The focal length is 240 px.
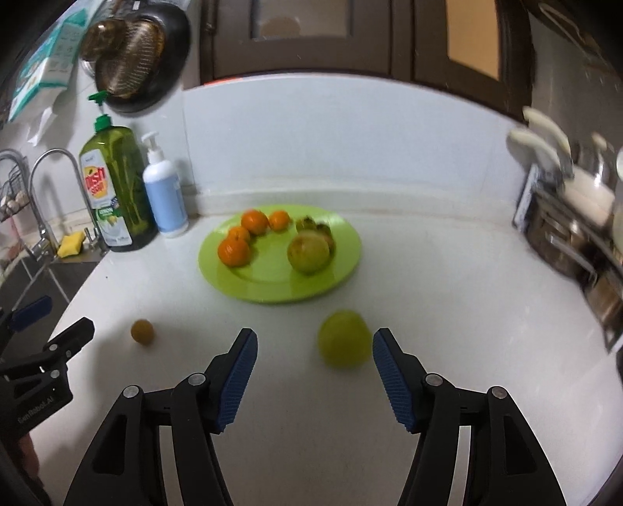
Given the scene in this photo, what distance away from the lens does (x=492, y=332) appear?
21.9cm

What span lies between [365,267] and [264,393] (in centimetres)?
20.0

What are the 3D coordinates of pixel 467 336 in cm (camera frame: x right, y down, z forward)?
(16.9, 7.7, 22.0)

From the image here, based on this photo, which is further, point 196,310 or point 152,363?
point 196,310

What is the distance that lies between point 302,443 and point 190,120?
472mm

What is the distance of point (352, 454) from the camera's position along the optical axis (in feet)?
0.459

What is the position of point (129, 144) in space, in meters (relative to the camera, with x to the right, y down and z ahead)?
(-0.296, -0.197, 0.259)

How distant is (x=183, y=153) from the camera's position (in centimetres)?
35.6

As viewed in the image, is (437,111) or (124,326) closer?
(124,326)

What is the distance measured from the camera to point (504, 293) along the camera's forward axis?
268mm

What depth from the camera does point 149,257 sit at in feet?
1.065

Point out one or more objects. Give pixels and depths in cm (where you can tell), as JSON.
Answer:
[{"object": "dish soap bottle", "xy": [112, 191]}, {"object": "green plate", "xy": [272, 288], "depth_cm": 26.4}, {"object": "white pump bottle", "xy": [165, 195], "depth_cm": 31.5}, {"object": "rack", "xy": [576, 234]}, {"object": "small brown round fruit", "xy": [141, 332], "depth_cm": 19.6}, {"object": "green lime-like fruit", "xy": [345, 339], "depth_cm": 17.7}]

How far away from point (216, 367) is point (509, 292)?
0.377 m

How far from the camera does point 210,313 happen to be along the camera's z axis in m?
0.246

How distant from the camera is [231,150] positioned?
364mm

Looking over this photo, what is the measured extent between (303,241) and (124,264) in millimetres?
313

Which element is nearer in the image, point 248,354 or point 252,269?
point 248,354

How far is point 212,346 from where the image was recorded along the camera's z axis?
0.701 feet
